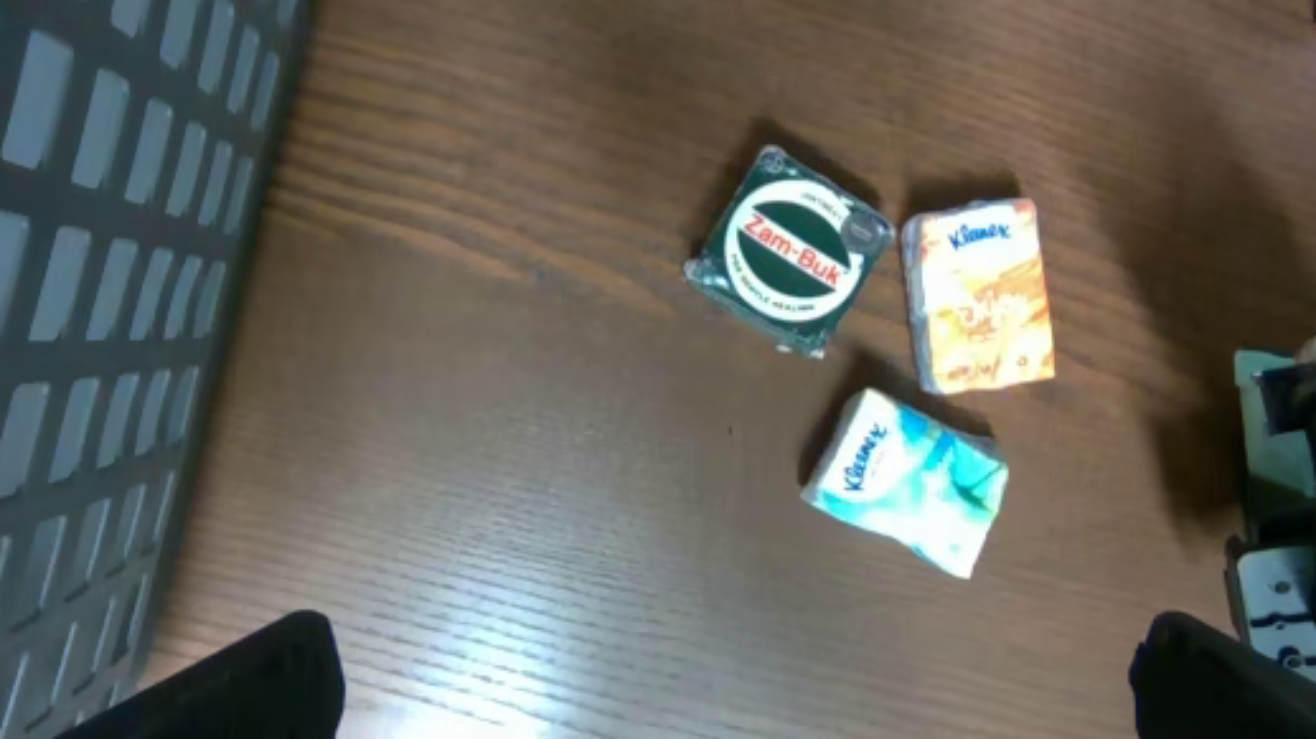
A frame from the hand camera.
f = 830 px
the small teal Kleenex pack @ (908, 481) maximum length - 7.2 centimetres
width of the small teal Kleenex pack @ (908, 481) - 4.8 centimetres
